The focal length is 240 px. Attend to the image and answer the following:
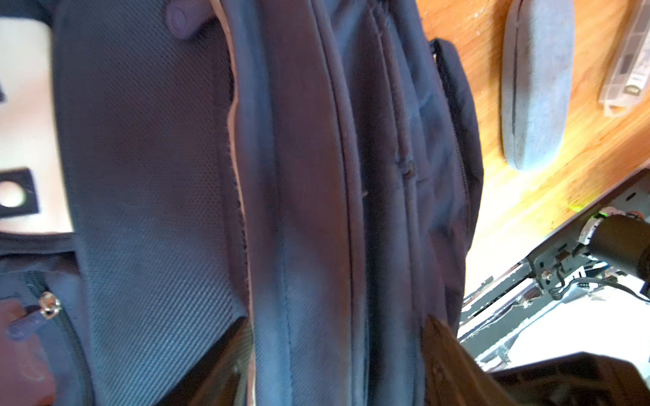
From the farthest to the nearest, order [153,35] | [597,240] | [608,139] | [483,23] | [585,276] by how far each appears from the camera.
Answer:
[585,276]
[597,240]
[608,139]
[483,23]
[153,35]

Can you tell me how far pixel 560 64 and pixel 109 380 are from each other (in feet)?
1.249

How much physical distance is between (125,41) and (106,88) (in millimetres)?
23

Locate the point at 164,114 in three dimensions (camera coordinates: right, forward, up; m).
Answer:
(-0.074, 0.111, 0.038)

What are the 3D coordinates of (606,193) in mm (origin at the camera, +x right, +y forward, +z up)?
(384, 304, 11)

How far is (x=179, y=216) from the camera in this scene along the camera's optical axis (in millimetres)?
108

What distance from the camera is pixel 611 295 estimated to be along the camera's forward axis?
0.362m

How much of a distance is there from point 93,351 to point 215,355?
0.089 metres

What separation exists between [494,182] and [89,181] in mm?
348

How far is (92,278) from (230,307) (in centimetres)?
6.7

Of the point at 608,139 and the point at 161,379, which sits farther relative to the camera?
the point at 608,139

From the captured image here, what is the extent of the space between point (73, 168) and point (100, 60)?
0.049m

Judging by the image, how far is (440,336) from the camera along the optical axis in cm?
8.0

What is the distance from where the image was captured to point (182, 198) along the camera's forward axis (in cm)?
10.7

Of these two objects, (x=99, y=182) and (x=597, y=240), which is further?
(x=597, y=240)

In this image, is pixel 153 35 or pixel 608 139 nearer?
pixel 153 35

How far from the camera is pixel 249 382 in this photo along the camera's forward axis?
0.094 meters

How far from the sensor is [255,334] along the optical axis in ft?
0.317

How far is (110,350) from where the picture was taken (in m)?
0.115

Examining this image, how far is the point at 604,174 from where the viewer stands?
29.3 cm

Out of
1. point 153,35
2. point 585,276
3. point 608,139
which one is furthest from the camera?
point 585,276

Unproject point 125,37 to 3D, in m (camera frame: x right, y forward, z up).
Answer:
(-0.089, 0.107, 0.069)

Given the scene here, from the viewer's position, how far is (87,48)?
0.357 ft
